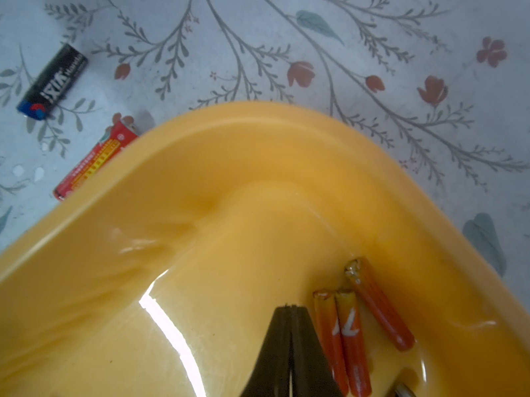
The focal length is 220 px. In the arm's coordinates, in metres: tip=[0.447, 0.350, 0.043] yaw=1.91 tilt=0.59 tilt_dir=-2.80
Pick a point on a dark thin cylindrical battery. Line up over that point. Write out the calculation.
Dark thin cylindrical battery: pixel (55, 80)
Going straight down, the gripper lands at: (291, 321)
Offset right in the image ≈ -0.131 m
Offset up in the image ≈ 0.111 m
Image right, in the arm's axes = (cos(yaw), sin(yaw)) = (cos(1.91), sin(1.91)) = (-0.333, 0.943)
Image up, in the arm's axes = (-sin(yaw), cos(yaw)) = (-0.943, -0.333)
Move = offset right * image right + offset up * image up = -0.131 * (-0.333, 0.943) + 0.111 * (-0.943, -0.333) = (-0.061, -0.160) m
Goal = tip + move = (0.447, 0.350) + (-0.061, -0.160) = (0.386, 0.190) m
Distance to move = sqrt((-0.061)^2 + (-0.160)^2) = 0.171 m
Lined up to begin with (within 0.02 m)? 0.171 >= 0.02, so no
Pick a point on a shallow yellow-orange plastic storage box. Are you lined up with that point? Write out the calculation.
Shallow yellow-orange plastic storage box: pixel (128, 301)
Going straight down, the gripper lands at: (291, 321)
Offset right in the image ≈ -0.082 m
Offset up in the image ≈ 0.002 m
Image right, in the arm's axes = (cos(yaw), sin(yaw)) = (cos(1.91), sin(1.91)) = (-0.333, 0.943)
Image up, in the arm's axes = (-sin(yaw), cos(yaw)) = (-0.943, -0.333)
Move = offset right * image right + offset up * image up = -0.082 * (-0.333, 0.943) + 0.002 * (-0.943, -0.333) = (0.025, -0.078) m
Goal = tip + move = (0.447, 0.350) + (0.025, -0.078) = (0.472, 0.272) m
Distance to move = sqrt(0.025^2 + (-0.078)^2) = 0.082 m
Lined up (within 0.02 m)? 0.082 >= 0.02, so no
